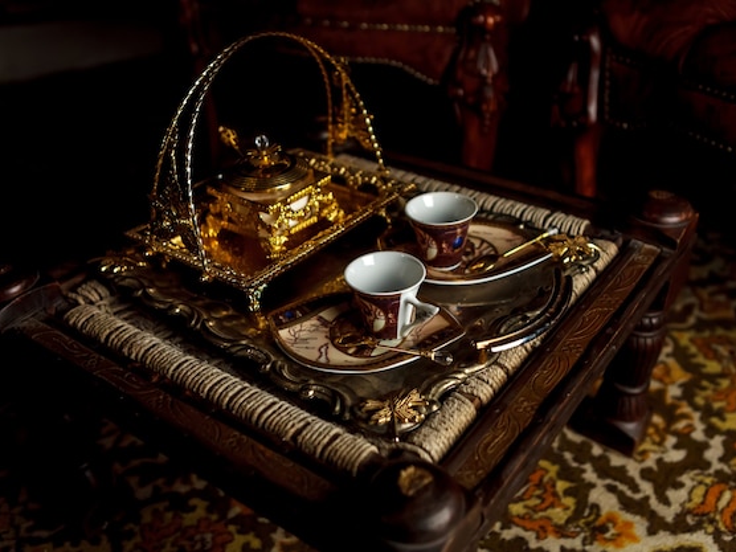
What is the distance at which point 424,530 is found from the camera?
45 cm

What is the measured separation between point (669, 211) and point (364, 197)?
32 cm

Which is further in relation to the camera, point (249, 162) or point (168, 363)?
point (249, 162)

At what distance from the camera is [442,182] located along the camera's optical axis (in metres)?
0.91

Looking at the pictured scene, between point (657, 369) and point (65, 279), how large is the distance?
77 centimetres

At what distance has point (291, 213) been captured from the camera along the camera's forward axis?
2.46ft

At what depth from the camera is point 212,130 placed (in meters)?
1.51

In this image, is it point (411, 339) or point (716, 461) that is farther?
point (716, 461)

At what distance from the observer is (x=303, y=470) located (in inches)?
20.8

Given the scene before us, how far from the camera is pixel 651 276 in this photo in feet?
2.39

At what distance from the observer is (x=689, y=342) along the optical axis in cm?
110

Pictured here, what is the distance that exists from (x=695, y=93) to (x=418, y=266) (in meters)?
0.70

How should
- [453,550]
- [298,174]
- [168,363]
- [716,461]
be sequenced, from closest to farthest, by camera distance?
[453,550], [168,363], [298,174], [716,461]

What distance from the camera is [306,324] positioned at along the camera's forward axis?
2.21ft

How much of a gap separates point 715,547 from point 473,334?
39cm

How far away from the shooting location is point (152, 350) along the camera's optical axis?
0.65m

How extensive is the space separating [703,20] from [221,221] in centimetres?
85

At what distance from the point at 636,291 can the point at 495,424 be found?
0.77ft

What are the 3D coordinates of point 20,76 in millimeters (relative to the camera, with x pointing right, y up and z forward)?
(-645, 371, 1407)

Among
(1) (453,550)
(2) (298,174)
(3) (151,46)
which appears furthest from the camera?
(3) (151,46)

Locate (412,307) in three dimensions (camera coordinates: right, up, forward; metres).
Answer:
(0.04, -0.03, 0.65)

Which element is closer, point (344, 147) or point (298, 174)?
point (298, 174)

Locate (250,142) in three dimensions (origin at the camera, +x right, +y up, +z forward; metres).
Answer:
(-0.13, 0.14, 0.81)
